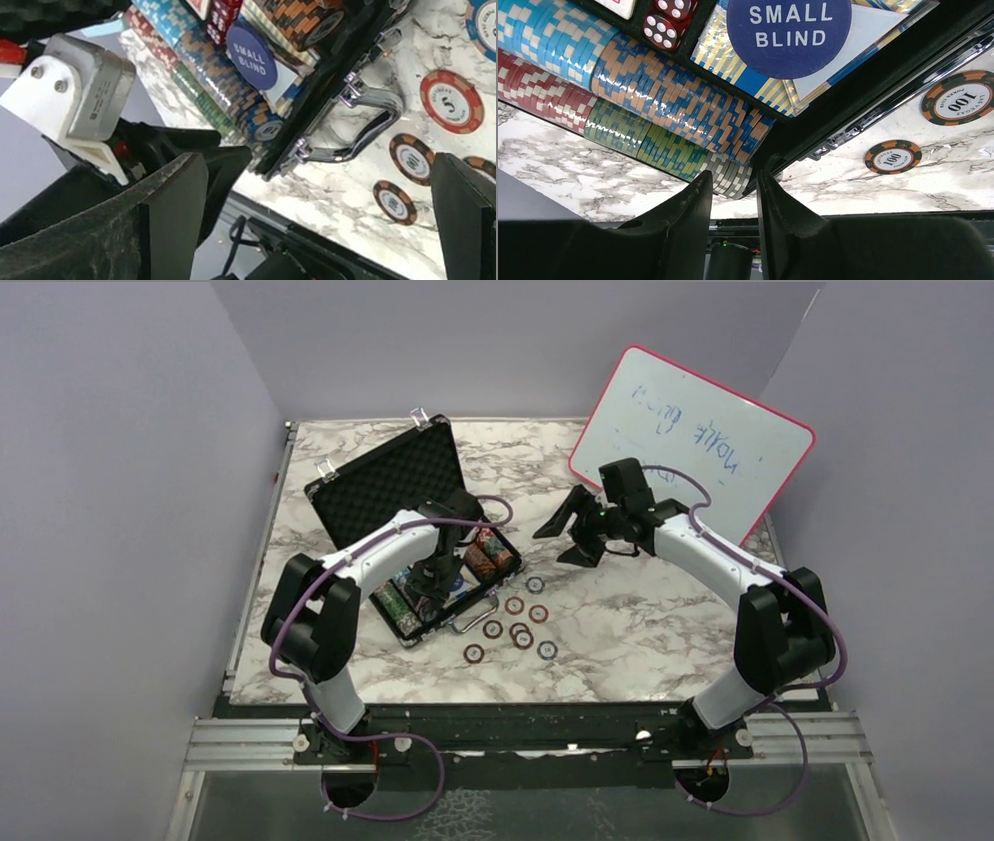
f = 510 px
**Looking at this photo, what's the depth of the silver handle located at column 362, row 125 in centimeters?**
~35.3 cm

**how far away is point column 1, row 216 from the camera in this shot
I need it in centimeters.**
~71.8 cm

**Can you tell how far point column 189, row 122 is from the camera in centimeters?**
~67.3 cm

